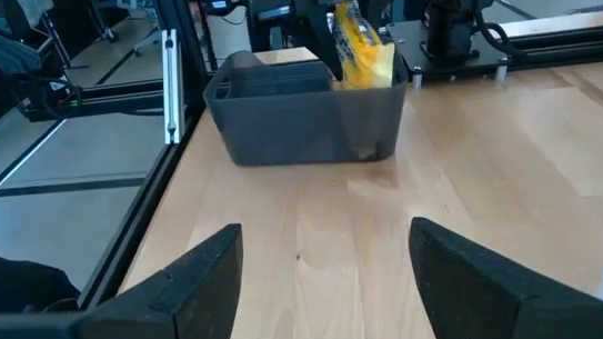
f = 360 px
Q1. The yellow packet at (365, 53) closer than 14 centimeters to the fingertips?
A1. No

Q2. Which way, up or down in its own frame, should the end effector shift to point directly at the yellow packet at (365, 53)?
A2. Up

